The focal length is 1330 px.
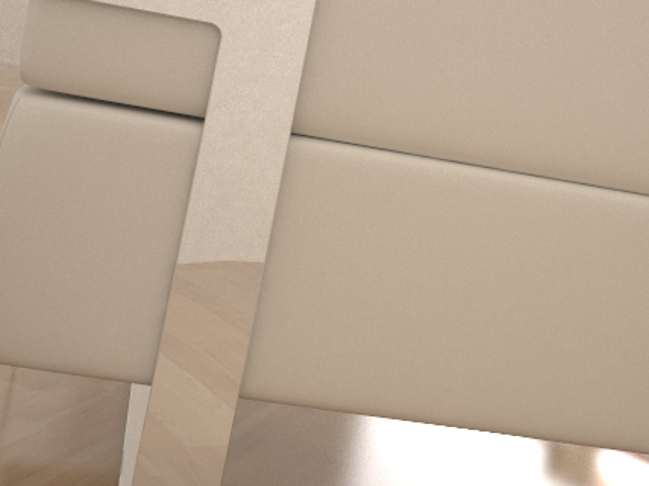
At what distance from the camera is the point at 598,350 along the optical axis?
102 centimetres

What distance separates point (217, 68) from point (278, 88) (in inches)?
1.8

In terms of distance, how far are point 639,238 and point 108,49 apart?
1.36ft

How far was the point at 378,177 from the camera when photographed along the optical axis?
3.20 feet

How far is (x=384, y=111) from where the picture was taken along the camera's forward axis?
38.1 inches

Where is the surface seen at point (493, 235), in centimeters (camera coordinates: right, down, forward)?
(12, -1, 99)

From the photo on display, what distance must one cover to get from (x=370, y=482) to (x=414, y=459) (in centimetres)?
11

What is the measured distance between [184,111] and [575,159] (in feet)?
0.95

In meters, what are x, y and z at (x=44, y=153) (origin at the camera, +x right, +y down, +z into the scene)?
(-0.19, -0.06, 0.95)

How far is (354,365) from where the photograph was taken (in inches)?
39.3

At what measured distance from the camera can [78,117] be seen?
0.95m

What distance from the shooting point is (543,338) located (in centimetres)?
101

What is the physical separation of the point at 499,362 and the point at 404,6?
27 centimetres

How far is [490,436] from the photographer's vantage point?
1697 millimetres

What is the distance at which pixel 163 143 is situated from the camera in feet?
3.13

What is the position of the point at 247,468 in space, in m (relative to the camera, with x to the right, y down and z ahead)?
(-0.07, 0.22, 1.44)

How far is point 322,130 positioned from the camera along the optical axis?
0.97 meters

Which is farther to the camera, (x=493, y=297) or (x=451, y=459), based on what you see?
(x=451, y=459)

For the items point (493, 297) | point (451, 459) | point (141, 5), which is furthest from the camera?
point (451, 459)

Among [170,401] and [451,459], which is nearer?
[170,401]

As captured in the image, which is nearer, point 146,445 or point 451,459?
point 146,445

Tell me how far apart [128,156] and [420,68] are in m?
0.22

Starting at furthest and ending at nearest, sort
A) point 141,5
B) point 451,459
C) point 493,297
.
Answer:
point 451,459 → point 493,297 → point 141,5
